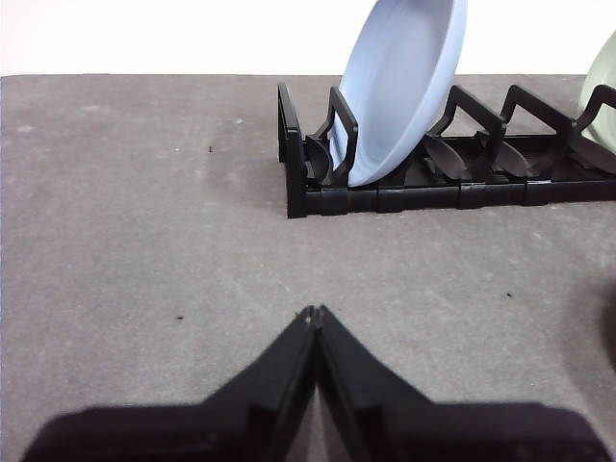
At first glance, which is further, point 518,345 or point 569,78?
point 569,78

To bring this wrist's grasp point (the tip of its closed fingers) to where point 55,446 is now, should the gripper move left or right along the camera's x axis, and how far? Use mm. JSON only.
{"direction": "left", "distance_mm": 32}

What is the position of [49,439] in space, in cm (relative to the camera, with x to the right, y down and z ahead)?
(-3.2, 2.5, 5.3)

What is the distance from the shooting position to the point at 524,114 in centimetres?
59.2

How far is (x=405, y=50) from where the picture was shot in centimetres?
38.9

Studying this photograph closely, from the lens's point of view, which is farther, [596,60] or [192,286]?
[596,60]

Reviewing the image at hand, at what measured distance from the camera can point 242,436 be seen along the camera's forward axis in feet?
0.171

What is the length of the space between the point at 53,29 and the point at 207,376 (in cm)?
61.8

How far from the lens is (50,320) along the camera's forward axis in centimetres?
27.1

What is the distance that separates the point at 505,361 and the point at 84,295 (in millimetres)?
267

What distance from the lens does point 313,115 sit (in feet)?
1.866

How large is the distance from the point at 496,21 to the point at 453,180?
45.7cm

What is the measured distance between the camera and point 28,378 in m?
0.237

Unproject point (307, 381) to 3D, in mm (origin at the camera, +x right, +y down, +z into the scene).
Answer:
(-2, 36, 105)

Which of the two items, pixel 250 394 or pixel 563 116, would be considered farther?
pixel 563 116

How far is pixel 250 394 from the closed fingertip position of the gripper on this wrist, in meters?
0.044

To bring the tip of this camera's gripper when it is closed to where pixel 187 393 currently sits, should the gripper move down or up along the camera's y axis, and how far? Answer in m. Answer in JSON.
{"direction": "down", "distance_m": 0.056}

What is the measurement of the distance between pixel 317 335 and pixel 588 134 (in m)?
0.505

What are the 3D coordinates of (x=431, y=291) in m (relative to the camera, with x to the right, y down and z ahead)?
(0.081, 0.041, 0.303)

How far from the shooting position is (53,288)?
0.960 feet

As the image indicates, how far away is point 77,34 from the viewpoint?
0.633 meters

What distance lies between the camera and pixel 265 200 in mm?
392

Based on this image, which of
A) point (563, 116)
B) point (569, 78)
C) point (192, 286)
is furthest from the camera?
point (569, 78)

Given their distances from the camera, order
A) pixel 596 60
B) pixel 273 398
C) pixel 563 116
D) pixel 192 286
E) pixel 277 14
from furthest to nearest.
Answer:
pixel 277 14, pixel 596 60, pixel 563 116, pixel 192 286, pixel 273 398

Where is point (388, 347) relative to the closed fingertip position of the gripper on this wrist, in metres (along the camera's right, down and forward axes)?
(0.043, 0.040, 0.139)

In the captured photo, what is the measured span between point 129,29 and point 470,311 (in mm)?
618

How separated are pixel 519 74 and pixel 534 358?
0.639 metres
